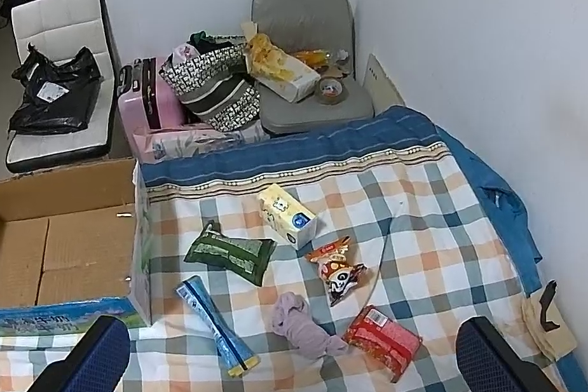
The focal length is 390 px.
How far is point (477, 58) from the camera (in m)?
0.750
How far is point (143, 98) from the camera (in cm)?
127.0
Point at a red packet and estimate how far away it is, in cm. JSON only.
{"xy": [383, 342], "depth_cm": 52.8}
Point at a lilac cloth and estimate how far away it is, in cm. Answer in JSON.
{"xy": [306, 326], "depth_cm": 51.8}
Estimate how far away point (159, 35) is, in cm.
138.4
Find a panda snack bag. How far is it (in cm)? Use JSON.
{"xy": [338, 269], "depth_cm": 56.4}
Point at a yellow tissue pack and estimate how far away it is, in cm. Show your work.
Position in the image: (288, 213)
Edges: (259, 191), (313, 238)
Span in the image = √((313 - 259)² + (238 - 191)²) = 72 px
Physical span ≈ 11.2 cm
Depth = focal length × physical span / span in the image = 390 × 11.2 / 72 = 60.7 cm
